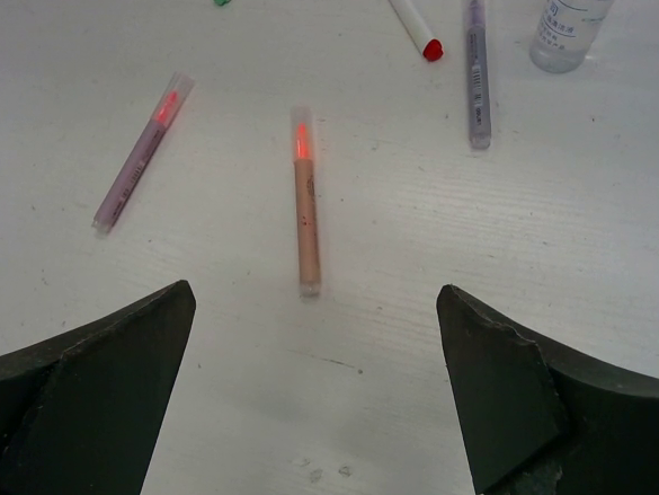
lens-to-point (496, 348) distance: 99 mm.
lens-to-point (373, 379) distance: 228 mm.
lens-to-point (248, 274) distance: 258 mm.
